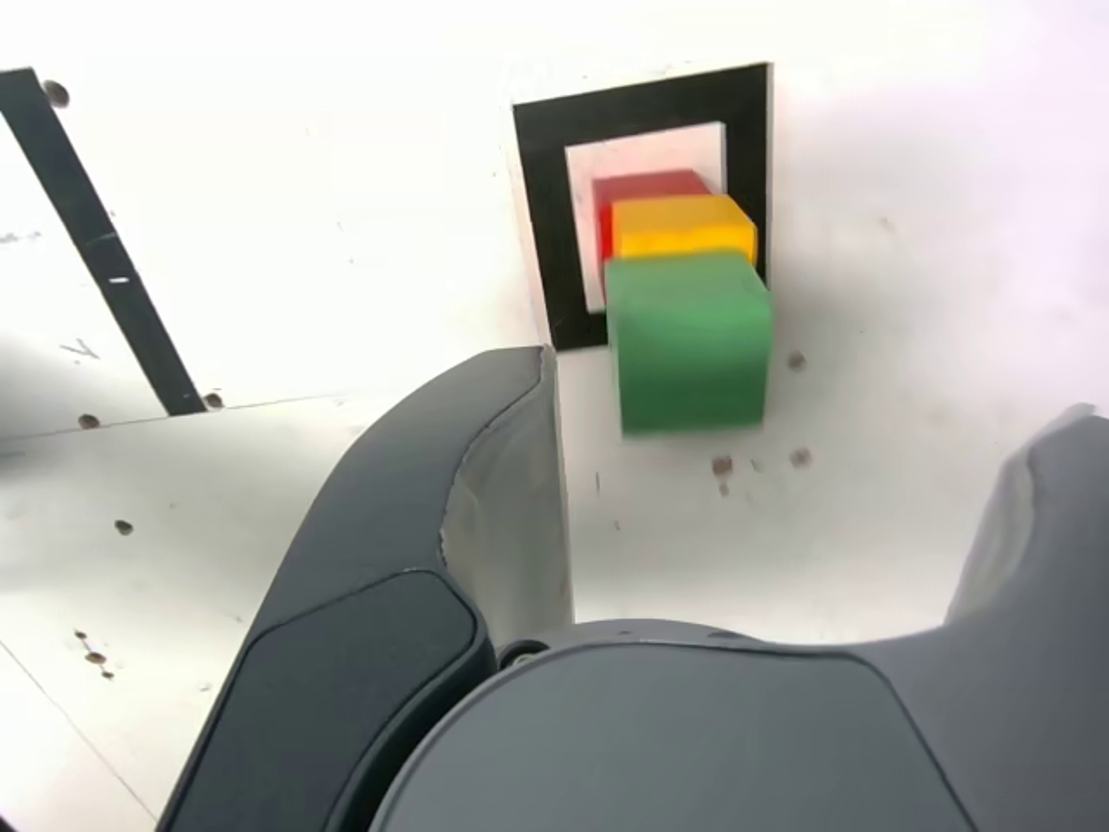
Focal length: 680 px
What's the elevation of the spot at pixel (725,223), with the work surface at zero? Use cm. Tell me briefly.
It's 7.3 cm up.
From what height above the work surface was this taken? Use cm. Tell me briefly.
It's 28.0 cm up.
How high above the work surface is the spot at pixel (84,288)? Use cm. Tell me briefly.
It's 0.0 cm up.
